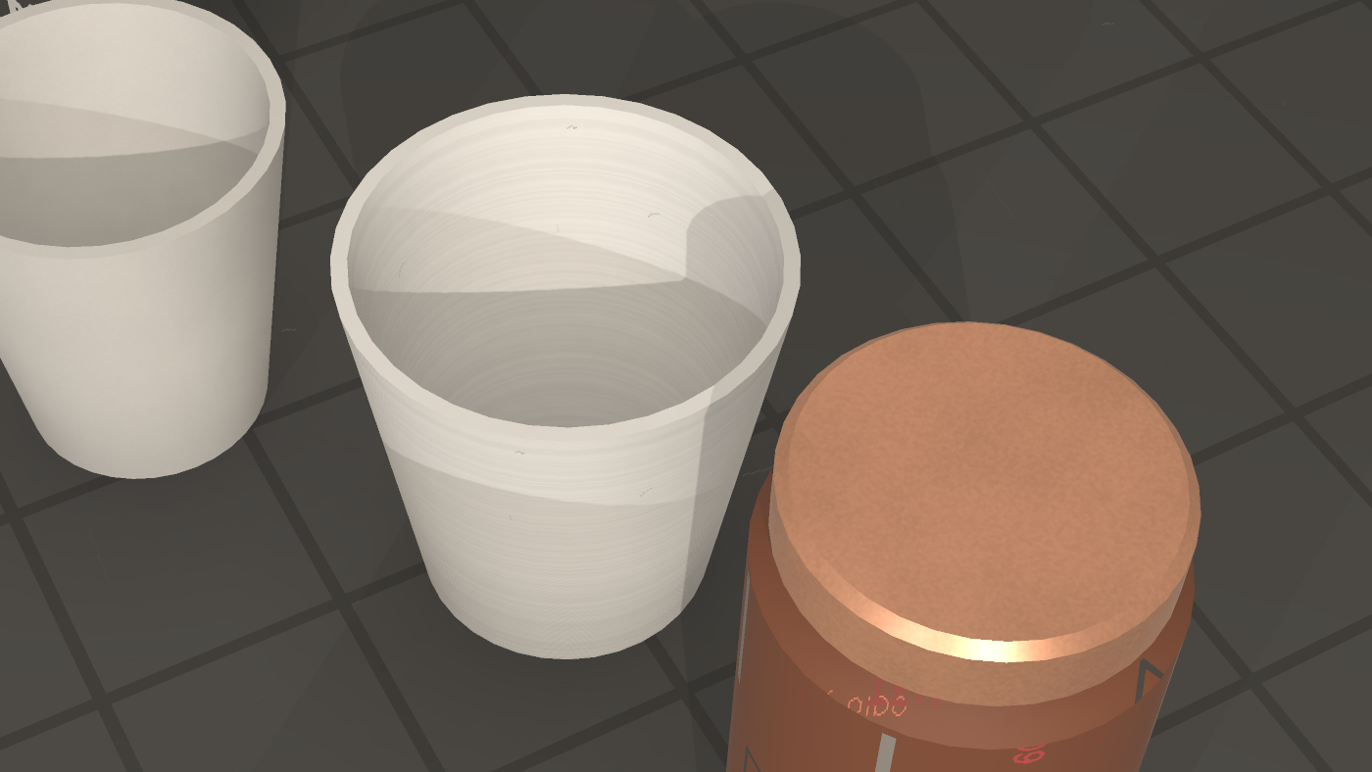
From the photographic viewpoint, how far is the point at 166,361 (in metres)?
0.48

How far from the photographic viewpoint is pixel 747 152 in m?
0.58

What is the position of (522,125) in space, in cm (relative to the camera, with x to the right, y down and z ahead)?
(-3.1, -4.9, 46.6)

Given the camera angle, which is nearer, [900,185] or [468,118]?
[468,118]

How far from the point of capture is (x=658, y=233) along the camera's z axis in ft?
1.57

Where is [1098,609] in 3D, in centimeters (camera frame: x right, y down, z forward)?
(5.6, 3.0, 33.3)

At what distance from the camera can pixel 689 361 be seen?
1.615 feet

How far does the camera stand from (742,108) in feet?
1.93

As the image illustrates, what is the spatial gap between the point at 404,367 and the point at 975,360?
0.492ft

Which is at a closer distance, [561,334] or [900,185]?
[561,334]

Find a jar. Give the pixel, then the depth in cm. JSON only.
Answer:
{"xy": [964, 563], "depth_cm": 33.7}

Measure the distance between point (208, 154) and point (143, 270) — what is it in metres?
0.06

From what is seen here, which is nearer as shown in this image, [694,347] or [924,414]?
[924,414]

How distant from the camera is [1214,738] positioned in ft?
1.58

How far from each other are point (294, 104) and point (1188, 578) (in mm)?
295

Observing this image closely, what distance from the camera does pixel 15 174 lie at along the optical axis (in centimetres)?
50.0

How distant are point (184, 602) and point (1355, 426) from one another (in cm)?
25.2

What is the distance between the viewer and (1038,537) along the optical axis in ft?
1.12
